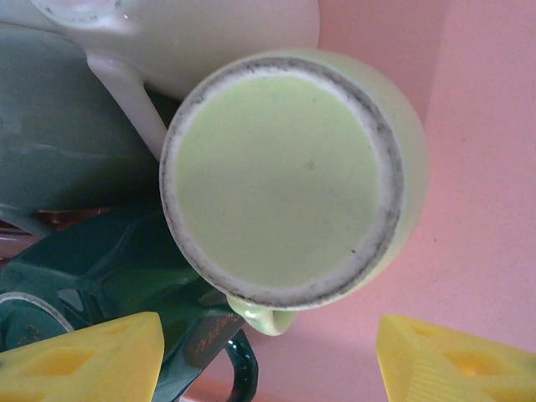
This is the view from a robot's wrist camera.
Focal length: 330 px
What two moves in the plane at right angles to the fingers would put the TCP in line with the light green mug at (285, 176)?
Answer:
About 0.1 inches right and 1.8 inches up.
Give me the in-plane correction for aiming the gripper at the handle at (260, 318).
Answer:
Correction is 0.1 inches left and 0.0 inches up.
How far is the light green mug at (285, 176) from me, looking through this camera?
Answer:
It's 2.9 inches away.
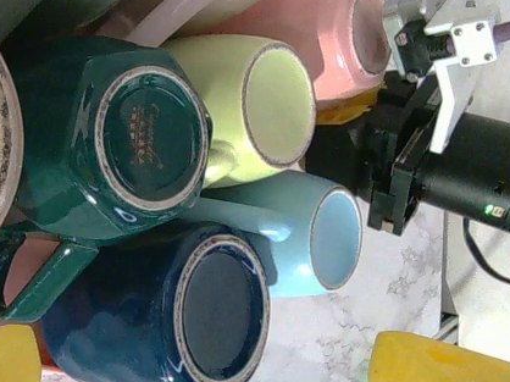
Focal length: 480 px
What two moves in the plane at right angles to the fingers would put the TCP in line with the glossy pink mug at (319, 29)?
Answer:
About 2.2 inches right and 1.2 inches up.
How far is the glossy pink mug at (319, 29) from me, looking through this camera?
Answer:
It's 9.6 inches away.
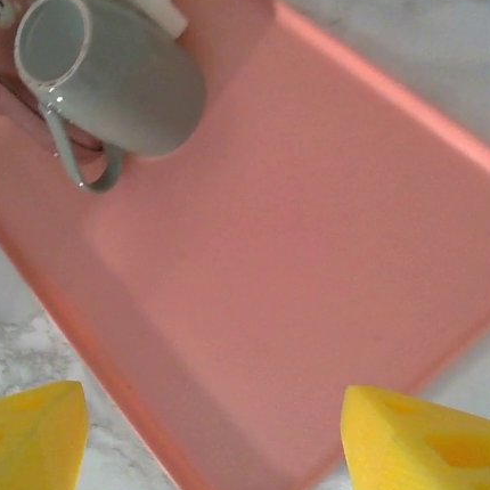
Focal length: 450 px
What two moves in the plane at right angles to the fingers would put the TCP in line with the grey mug at (115, 74)?
Answer:
About 2.1 inches left and 1.9 inches up.
How far is the grey mug at (115, 74) from me, looking through this camera?
Answer:
It's 9.2 inches away.
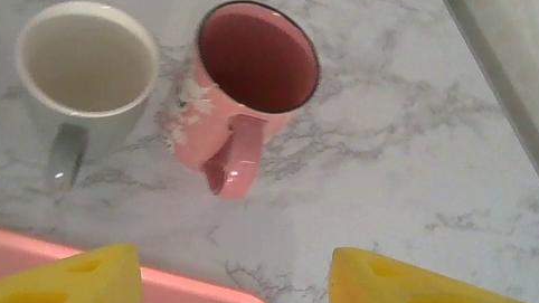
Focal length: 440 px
How far is the white mug at (88, 67) from me, looking through this camera?
Answer:
It's 11.6 inches away.
